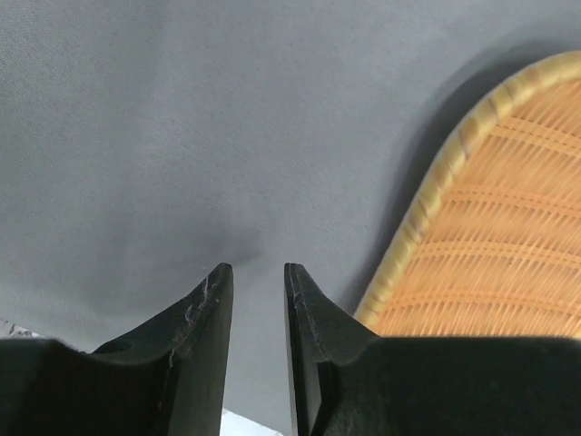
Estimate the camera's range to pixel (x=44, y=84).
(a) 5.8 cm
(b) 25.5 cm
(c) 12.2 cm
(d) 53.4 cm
c
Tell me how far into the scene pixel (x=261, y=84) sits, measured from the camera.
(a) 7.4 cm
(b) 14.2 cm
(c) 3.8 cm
b
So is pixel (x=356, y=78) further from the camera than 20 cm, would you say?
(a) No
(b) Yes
a
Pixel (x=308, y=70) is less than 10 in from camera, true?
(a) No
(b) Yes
b
